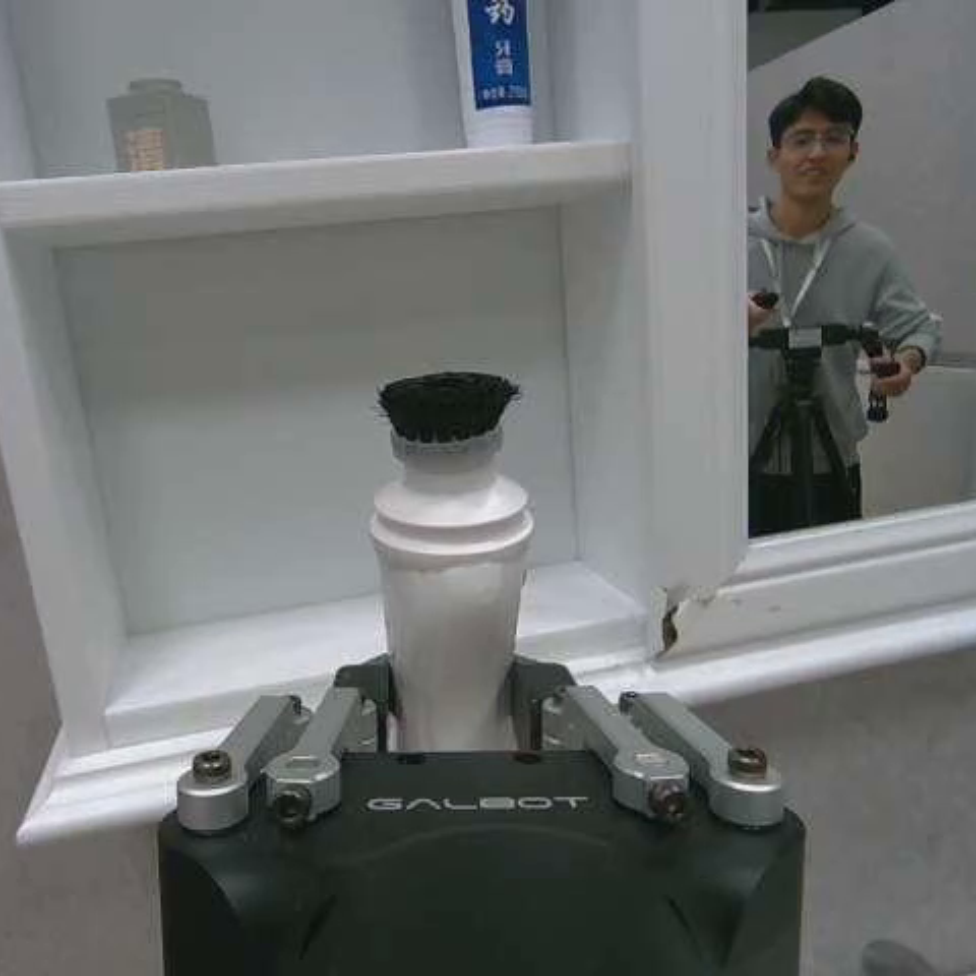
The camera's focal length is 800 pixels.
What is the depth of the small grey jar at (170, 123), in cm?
34.6
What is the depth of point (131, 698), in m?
0.360
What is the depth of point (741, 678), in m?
0.388
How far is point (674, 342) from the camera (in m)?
0.353
